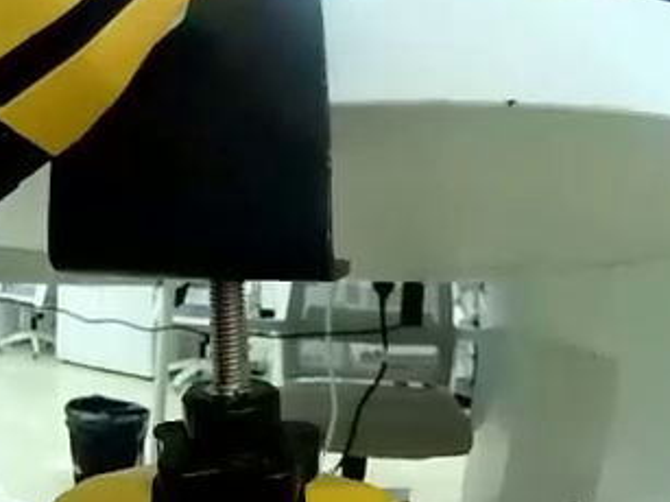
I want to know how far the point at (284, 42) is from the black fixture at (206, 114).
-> 1.6 cm
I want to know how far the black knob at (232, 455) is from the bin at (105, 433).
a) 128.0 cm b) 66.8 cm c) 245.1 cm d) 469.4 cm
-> a
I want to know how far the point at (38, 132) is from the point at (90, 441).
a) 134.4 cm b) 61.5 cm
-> a
